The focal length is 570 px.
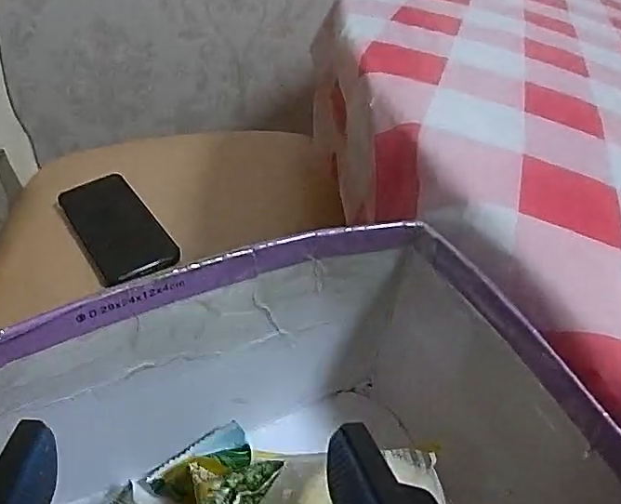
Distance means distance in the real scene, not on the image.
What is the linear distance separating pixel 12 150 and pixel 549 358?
0.692 meters

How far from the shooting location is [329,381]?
286 millimetres

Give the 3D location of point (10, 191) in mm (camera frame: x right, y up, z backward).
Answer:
(-391, 85, -680)

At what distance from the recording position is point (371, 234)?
0.224 metres

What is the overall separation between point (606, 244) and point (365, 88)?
170mm

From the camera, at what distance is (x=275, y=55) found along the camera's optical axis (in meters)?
1.099

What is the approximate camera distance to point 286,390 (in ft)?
0.888

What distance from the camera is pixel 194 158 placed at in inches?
26.46

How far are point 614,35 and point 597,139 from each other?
11.73 inches

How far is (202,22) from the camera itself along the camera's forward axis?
1022mm

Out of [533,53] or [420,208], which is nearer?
[420,208]

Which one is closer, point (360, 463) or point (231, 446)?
point (360, 463)

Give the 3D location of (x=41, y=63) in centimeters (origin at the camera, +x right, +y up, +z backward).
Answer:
(-50.9, 37.9, -99.0)

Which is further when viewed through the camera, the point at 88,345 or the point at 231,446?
the point at 231,446

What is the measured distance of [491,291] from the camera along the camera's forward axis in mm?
207

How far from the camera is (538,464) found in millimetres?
203

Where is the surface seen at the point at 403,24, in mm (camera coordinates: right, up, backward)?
(79, 175, -420)

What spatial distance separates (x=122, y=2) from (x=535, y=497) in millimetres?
1033

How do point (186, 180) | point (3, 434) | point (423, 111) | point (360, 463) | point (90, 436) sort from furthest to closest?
point (186, 180) → point (423, 111) → point (90, 436) → point (3, 434) → point (360, 463)

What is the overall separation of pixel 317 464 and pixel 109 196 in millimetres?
441

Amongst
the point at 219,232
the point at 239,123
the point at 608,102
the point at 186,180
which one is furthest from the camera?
the point at 239,123

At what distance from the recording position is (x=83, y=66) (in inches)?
40.09

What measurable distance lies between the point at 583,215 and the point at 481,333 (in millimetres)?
82
